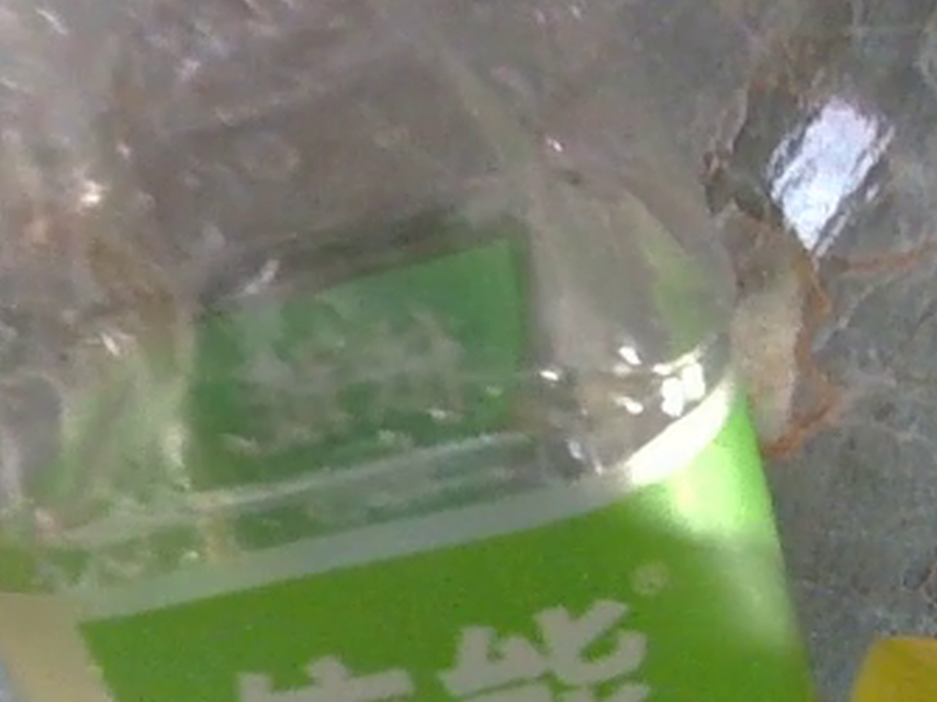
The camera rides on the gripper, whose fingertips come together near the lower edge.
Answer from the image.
the depth at the green-label bottle at pixel (348,451)? Reply in plain English. 2.5 in from the camera.
How far is the green-label bottle at pixel (348,451) displaced vertically from the end effector's aim, in the end effector frame? Reply in plain English. About 1.4 in up.
